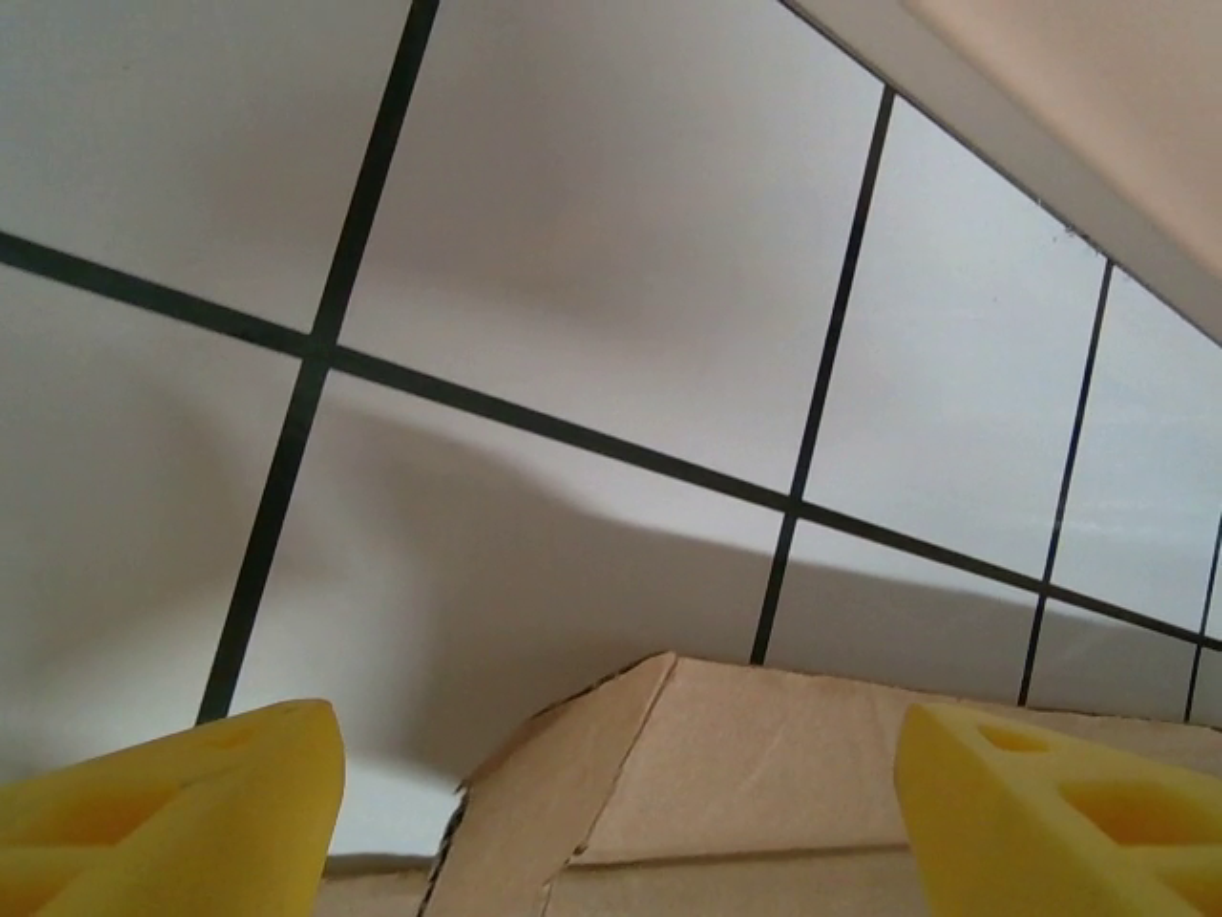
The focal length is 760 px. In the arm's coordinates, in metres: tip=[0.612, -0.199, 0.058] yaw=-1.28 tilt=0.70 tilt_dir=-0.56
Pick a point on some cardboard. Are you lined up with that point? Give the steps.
Cardboard: pixel (690, 788)
Spot straight below the gripper: (487, 658)
Error right in the image ≈ 0.041 m
Error up in the image ≈ -0.032 m
Image right, in the arm's axes = (cos(yaw), sin(yaw)) = (cos(-1.28), sin(-1.28)) = (0.287, -0.958)
Image up, in the arm's axes = (-sin(yaw), cos(yaw)) = (0.958, 0.287)
Move = error right · image right + error up · image up = 0.041 · (0.287, -0.958) + (-0.032) · (0.958, 0.287) = (-0.019, -0.048) m
Goal = tip + move = (0.612, -0.199) + (-0.019, -0.048) = (0.593, -0.247) m
Distance to move = √((-0.019)² + (-0.048)²) = 0.052 m
Lined up (within 0.02 m)? 0.052 ≥ 0.02, so no
